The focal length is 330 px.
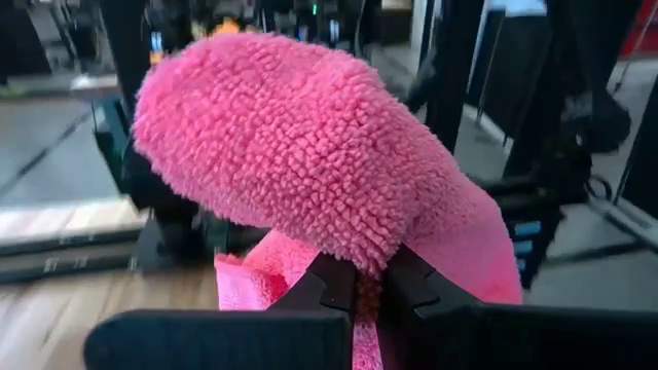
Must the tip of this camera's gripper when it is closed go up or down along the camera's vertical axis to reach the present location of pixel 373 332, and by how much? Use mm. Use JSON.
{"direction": "down", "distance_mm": 19}

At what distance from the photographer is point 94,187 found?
7.401ft

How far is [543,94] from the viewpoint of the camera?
5.070 ft

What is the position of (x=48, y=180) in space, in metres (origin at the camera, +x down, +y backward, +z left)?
(-0.053, -2.340, 2.006)

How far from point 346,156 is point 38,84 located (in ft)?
18.895

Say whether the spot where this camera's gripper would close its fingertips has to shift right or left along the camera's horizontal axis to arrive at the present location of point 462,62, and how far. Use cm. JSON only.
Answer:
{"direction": "right", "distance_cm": 13.8}

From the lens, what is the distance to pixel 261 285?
4.62 inches

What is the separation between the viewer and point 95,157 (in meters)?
2.614

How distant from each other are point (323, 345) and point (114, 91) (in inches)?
60.98

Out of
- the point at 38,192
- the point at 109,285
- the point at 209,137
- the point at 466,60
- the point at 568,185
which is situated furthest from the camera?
the point at 38,192

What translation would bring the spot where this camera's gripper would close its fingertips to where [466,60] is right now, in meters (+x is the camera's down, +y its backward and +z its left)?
(-0.163, -0.264, -0.142)

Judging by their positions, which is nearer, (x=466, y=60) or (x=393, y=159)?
(x=393, y=159)

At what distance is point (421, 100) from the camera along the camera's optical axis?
401 mm

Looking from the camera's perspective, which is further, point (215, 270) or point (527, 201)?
point (527, 201)

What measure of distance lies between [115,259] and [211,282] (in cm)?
14.3

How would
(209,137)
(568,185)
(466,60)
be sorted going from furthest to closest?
1. (568,185)
2. (466,60)
3. (209,137)

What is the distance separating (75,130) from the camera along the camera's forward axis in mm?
3040

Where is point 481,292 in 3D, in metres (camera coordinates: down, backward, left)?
(0.036, -0.115, -0.052)

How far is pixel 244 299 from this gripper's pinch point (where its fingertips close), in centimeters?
5.0

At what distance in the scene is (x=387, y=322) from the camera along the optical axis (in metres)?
0.078

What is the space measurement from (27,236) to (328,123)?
0.627 metres

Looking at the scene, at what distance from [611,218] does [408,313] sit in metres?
2.116

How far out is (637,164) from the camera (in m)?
1.538

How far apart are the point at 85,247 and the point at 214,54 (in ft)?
1.697

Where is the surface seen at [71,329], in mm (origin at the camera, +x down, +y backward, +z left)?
(164, -382, 301)

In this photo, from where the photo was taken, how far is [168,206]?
41.9cm

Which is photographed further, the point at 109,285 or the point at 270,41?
the point at 109,285
